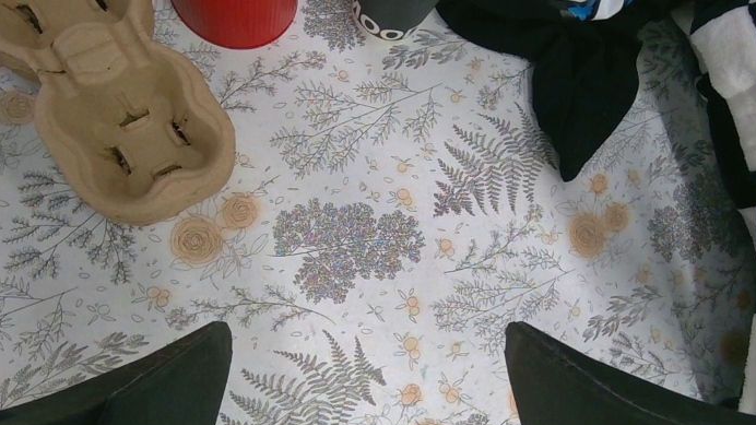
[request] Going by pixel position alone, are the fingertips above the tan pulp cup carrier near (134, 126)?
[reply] no
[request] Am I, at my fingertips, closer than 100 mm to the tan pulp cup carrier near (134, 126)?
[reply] no
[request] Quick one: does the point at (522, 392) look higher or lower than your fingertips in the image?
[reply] lower
